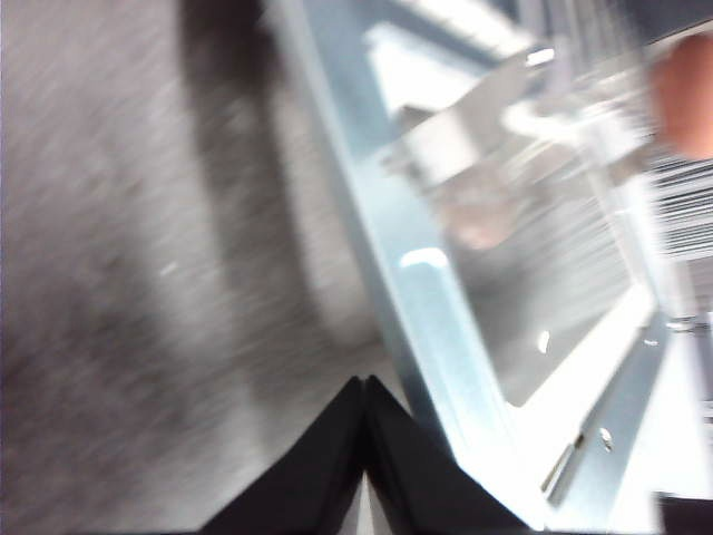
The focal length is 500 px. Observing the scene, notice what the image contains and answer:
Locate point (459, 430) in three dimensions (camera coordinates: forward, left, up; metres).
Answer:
(0.114, -0.021, -0.037)

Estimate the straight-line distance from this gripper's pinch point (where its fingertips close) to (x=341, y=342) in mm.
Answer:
56

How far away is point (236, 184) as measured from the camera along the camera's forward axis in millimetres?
153

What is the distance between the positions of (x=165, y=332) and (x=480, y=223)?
15.5cm

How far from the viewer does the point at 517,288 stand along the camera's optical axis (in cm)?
25.4

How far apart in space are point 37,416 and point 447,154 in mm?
165

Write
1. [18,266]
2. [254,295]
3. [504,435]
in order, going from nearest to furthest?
[18,266] < [504,435] < [254,295]

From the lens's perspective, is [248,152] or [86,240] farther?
[248,152]

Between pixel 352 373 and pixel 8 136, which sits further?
pixel 352 373

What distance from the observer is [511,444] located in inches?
5.14

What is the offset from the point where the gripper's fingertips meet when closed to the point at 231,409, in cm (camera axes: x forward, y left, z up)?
(1.5, 3.8, -0.9)

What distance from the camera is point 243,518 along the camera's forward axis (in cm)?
7.0

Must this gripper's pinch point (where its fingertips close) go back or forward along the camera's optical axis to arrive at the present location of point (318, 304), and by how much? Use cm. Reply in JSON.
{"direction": "forward", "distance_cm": 4.9}

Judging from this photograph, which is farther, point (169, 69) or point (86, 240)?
point (169, 69)

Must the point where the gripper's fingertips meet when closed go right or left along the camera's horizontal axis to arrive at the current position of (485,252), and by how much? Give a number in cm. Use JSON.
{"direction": "right", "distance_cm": 5.5}

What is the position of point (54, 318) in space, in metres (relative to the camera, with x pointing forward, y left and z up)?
(0.108, 0.066, -0.011)

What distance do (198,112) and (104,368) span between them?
75 millimetres

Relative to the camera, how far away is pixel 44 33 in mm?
115

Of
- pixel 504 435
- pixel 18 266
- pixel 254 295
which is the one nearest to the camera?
pixel 18 266

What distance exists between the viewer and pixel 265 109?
0.549 ft

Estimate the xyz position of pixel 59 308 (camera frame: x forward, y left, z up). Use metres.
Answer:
(0.109, 0.065, -0.009)

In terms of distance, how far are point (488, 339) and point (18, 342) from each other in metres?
0.172

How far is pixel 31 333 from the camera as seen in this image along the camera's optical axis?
104mm

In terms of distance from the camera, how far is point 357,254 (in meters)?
0.116

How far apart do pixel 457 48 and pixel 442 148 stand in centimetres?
4.9

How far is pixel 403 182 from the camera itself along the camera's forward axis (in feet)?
0.422

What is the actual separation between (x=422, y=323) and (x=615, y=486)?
0.145 metres
